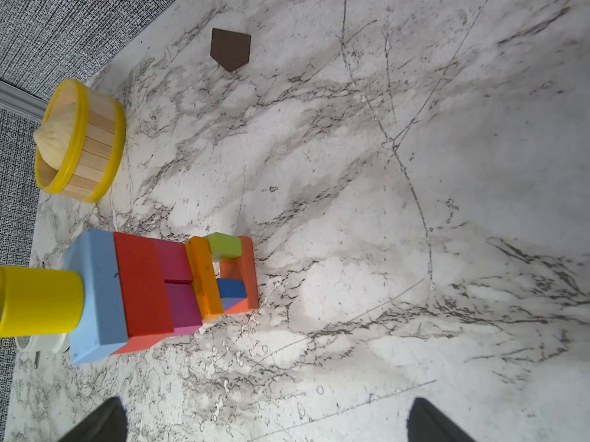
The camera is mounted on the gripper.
If I tell someone standing where the camera is to look left of the dark brown block located at (229, 44) to find the yellow cylinder located at (35, 298), is that correct advice?
Answer:
yes
Excluding the object nearer the right edge of the view, which one remains, the dark brown block located at (229, 44) or the light blue block located at (99, 334)?
Answer:
the light blue block
If I pad the canvas so the light blue block located at (99, 334) ends up centred, which side needs the extra padding, left or right?
Answer:
left
If this scene were split into depth-ordered layers for compositing, would the layer for the light blue block located at (99, 334) sit below the layer for the dark brown block located at (229, 44)?
Answer:
no
Reading the photo row by row from the top, which of the dark brown block located at (229, 44) or the light blue block located at (99, 334) would you reach first?
Answer:
the dark brown block
